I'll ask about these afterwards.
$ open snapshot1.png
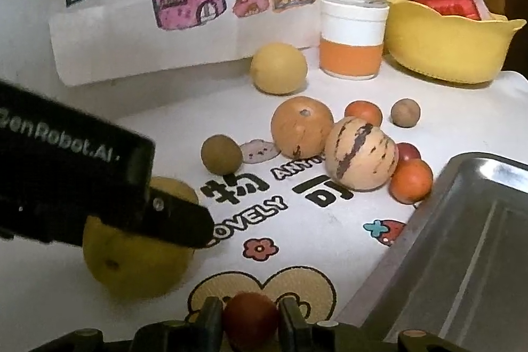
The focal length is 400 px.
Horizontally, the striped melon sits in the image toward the right.
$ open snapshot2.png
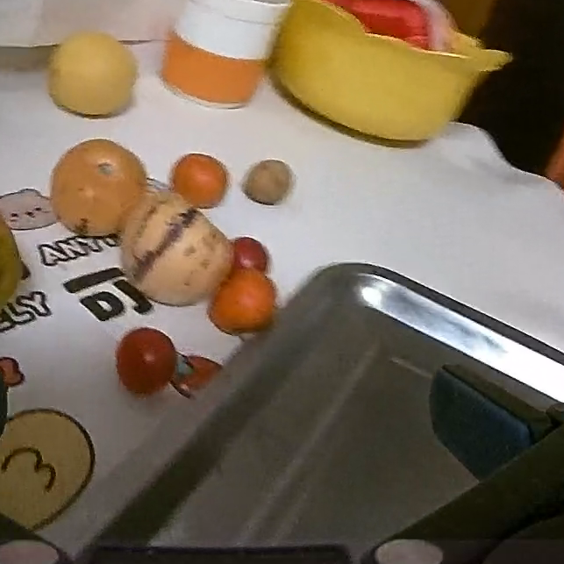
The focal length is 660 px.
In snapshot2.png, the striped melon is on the left.
